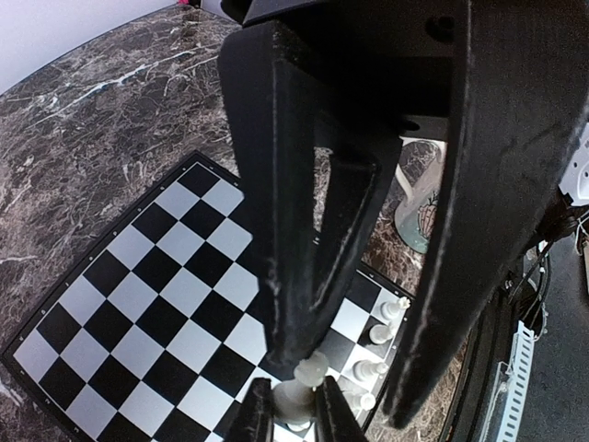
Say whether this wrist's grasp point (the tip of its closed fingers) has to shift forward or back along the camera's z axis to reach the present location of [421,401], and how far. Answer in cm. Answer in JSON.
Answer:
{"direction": "back", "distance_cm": 4.3}

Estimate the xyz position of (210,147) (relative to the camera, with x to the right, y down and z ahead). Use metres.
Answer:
(-0.087, -0.085, 0.348)

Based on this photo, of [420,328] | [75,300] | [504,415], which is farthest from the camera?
[504,415]

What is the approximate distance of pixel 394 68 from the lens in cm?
7.3

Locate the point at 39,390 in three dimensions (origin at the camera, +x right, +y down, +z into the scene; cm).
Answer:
(-19.1, 13.0, 16.7)

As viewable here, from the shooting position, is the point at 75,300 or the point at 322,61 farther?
the point at 75,300

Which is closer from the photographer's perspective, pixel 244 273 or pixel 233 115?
pixel 233 115

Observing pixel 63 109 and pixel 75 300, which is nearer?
pixel 75 300

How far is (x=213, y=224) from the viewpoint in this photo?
0.924 feet

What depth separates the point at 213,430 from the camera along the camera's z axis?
0.194 meters

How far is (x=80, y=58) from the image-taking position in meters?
0.378

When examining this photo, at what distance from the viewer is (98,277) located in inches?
8.96

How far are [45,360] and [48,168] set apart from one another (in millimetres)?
207

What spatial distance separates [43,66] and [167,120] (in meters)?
0.296

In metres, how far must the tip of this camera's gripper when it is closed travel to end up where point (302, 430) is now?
0.159

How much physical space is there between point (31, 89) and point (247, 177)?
1.572 ft

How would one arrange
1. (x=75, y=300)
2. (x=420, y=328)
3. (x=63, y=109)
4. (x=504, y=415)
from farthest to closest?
(x=63, y=109) → (x=504, y=415) → (x=75, y=300) → (x=420, y=328)

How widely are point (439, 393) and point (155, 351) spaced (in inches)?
10.68

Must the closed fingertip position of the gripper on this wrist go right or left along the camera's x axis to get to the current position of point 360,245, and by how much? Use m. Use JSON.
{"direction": "right", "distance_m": 0.019}

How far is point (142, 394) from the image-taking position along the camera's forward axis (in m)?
0.193

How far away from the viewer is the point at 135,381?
0.646 feet

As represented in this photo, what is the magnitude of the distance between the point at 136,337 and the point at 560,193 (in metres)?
0.453

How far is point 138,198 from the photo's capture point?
274 millimetres

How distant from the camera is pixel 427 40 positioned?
49 millimetres

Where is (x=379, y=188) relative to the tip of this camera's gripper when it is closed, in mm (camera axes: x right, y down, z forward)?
(27, -64, 3)

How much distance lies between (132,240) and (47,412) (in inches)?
6.50

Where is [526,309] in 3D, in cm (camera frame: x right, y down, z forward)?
(34.4, 12.6, 34.9)
